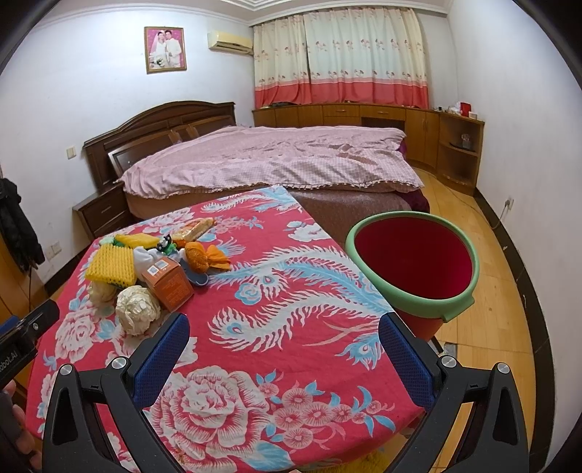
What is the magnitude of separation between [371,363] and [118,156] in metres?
2.201

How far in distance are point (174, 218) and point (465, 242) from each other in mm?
616

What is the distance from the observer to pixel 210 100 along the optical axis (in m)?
2.301

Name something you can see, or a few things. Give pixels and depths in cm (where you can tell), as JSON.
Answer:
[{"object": "yellow foam net", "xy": [111, 269]}, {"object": "orange carton", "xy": [168, 284], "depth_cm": 23.7}, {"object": "crumpled paper ball", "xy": [138, 308], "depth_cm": 20.7}, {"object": "snack packet", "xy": [193, 229], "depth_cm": 38.3}, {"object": "red flowered table", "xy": [291, 327], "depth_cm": 21.9}, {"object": "orange wrapper", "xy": [205, 257], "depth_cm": 29.7}]

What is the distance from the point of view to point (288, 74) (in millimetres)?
2651

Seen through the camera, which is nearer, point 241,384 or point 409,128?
point 241,384

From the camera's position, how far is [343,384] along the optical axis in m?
0.161

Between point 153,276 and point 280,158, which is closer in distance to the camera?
point 153,276

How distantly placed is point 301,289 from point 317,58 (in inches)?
142.06

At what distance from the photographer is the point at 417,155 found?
7.459 feet

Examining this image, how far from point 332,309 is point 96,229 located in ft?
5.897

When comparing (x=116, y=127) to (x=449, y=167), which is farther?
(x=449, y=167)

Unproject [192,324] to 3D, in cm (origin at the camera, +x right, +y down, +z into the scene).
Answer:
(-10.7, 8.7, 23.2)

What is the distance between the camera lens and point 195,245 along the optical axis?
0.957 feet

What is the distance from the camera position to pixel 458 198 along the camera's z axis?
163.6cm

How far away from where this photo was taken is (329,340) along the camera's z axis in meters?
0.201

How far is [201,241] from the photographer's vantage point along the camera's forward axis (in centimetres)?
38.2

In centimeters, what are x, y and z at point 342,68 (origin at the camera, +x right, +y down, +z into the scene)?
(80.2, -258.2, 237.3)
